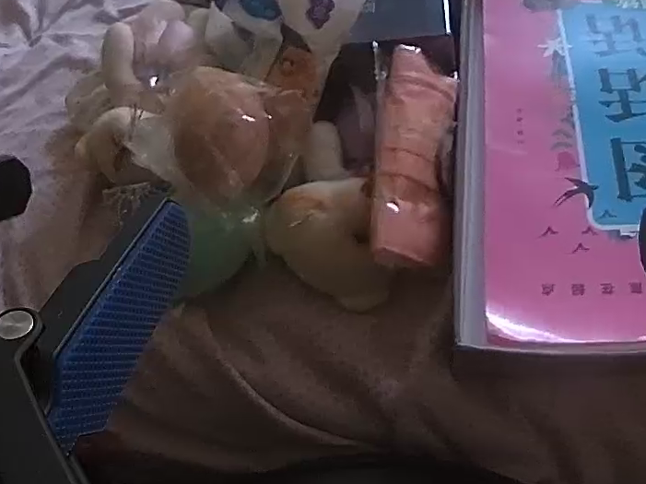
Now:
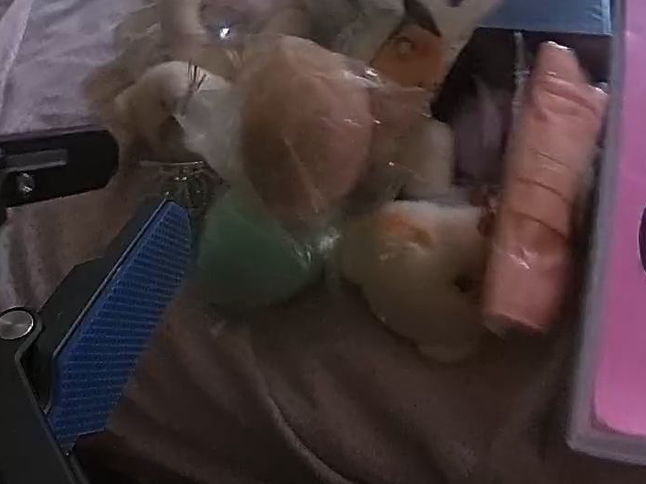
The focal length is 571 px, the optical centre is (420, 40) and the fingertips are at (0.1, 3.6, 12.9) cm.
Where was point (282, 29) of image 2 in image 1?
[195, 65]
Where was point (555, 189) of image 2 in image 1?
[416, 152]
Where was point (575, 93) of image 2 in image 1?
[425, 80]
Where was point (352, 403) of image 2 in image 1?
[292, 356]
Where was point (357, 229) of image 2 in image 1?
[272, 210]
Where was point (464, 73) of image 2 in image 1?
[342, 82]
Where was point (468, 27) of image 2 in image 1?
[334, 43]
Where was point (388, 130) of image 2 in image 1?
[284, 128]
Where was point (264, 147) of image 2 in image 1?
[190, 147]
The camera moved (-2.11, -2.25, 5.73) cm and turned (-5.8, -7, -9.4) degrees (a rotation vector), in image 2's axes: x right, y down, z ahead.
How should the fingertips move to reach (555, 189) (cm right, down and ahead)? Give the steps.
Same point in image 1: (416, 152)
Lens distortion: small
Without the rotation = (416, 152) rotated by (5.8, 7, 9.4) degrees = (472, 97)
Shift in y = 97 - 189 = -92 px
Pixels from centre = 97 - 40 = 57 px
Depth = (focal length * move down - pixels from centre * move ahead) / shift = (571 * (-2.25) - 57 * 5.73) / (-92) = (-1284.75 - 326.61) / (-92) = -1611.36 / (-92) = 17.5 cm
Right of the camera ~ 4.3 cm
Down from the camera ~ 4.8 cm
Offset = (right, down, depth) - fingertips = (4.3, 4.8, 17.5) - (0.1, 3.6, 12.9) = (4.2, 1.2, 4.6) cm
If I closed now, would that point be between the fingertips? no
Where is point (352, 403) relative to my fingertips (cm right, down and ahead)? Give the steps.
Same point in image 1: (292, 356)
Lens distortion: too large to triangulate
Estimated depth ~ 15.8 cm
Right of the camera ~ -2.2 cm
Down from the camera ~ 11.8 cm
Offset = (right, down, depth) - fingertips = (-2.2, 11.8, 15.8) - (0.1, 3.6, 12.9) = (-2.3, 8.2, 2.9) cm
If I closed now, would that point be between the fingertips? no
